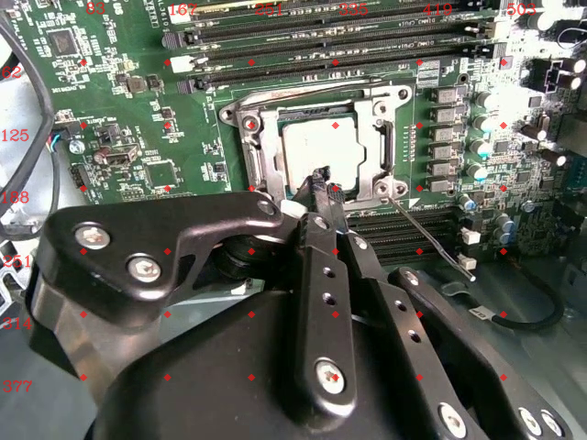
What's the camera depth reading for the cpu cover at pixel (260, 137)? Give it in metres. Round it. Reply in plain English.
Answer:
Approximately 0.19 meters.
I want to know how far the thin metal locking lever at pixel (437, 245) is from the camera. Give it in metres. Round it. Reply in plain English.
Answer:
About 0.23 meters from the camera.
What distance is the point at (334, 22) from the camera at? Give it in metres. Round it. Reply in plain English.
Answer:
It's 0.17 meters away.
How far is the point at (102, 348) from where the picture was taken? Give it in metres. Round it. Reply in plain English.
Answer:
Approximately 0.07 meters.
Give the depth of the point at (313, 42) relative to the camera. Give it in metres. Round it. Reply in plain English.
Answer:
About 0.18 meters.
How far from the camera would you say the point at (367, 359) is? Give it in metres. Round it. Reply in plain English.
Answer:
About 0.08 meters from the camera.
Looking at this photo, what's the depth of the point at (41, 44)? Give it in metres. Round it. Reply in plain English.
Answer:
The camera is 0.18 meters from the point at (41, 44).
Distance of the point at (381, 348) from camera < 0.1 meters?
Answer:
yes
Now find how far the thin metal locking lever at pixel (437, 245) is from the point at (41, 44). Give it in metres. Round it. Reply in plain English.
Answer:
roughly 0.25 meters
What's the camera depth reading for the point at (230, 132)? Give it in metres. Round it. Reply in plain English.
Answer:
Roughly 0.20 meters.
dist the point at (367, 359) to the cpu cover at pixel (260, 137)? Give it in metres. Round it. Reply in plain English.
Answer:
~0.14 meters
